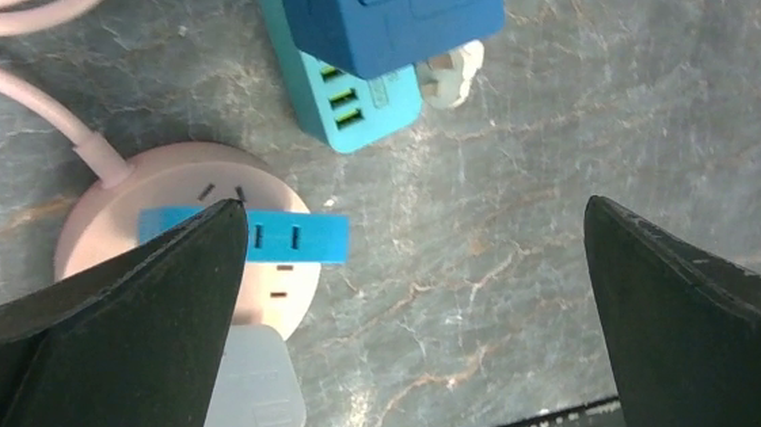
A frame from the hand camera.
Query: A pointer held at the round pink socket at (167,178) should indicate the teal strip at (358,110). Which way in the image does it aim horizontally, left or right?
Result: right
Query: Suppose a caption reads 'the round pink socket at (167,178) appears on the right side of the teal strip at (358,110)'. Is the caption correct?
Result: no
